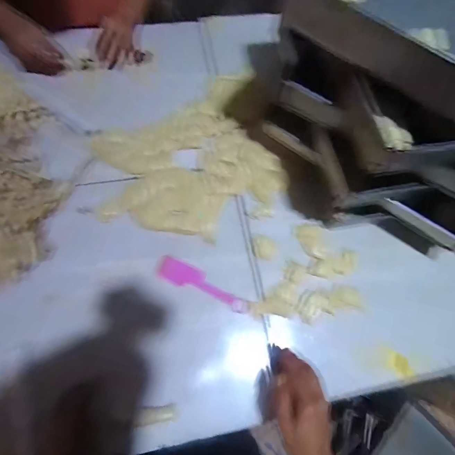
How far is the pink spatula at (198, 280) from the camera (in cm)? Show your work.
Opposite edges: (159, 264), (248, 303)
Real span ≈ 18.4 cm
Apparent span = √((248 - 159)² + (303 - 264)²) = 97 px
Focal length ≈ 270 px
Distance from the camera = focal length · real span / apparent span = 270 · 18.4 / 97 = 51.2 cm
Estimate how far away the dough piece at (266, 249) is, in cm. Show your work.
Opposite edges: (264, 235), (264, 260)
Real span ≈ 4.9 cm
Apparent span = 260 - 235 = 25 px
Distance from the camera = focal length · real span / apparent span = 270 · 4.9 / 25 = 52.9 cm
